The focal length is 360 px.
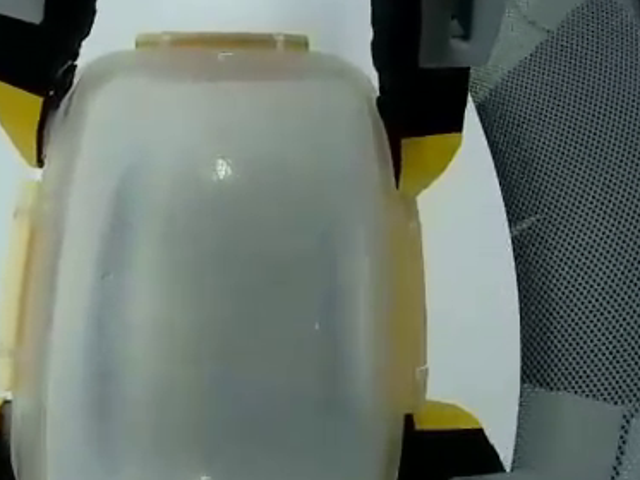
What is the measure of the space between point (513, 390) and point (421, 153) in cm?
15.4

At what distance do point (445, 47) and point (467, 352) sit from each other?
0.489ft

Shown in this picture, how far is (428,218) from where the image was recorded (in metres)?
0.19

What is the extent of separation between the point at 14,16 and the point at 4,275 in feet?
0.45

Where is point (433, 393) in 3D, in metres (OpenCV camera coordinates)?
(0.061, 0.075, 0.166)

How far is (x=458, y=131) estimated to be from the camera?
0.10 m

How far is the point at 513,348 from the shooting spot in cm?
18.4

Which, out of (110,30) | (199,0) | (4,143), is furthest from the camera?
(199,0)

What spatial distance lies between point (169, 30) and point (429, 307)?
0.748ft

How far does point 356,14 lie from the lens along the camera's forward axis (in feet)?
0.77

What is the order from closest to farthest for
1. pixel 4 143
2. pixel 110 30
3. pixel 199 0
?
pixel 4 143 < pixel 110 30 < pixel 199 0

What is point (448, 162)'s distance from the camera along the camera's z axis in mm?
115

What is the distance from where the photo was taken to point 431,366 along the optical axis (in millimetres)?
169

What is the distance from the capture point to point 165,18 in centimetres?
19.8

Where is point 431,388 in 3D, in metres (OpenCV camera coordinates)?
(0.060, 0.072, 0.166)

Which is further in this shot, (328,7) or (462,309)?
(328,7)

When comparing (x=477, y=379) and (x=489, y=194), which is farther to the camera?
(x=489, y=194)

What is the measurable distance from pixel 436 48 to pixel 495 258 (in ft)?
0.48

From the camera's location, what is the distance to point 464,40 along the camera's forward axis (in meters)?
0.08

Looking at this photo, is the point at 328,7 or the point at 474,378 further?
the point at 328,7

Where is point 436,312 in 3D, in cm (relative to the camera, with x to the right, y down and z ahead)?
(6.1, 3.6, 17.7)

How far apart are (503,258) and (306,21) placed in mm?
198

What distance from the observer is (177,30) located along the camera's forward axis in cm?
19.6
